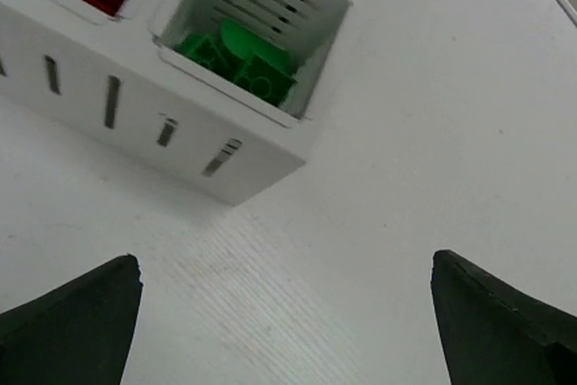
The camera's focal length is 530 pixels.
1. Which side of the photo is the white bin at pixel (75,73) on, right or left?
left
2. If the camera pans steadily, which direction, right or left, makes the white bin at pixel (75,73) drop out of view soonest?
right
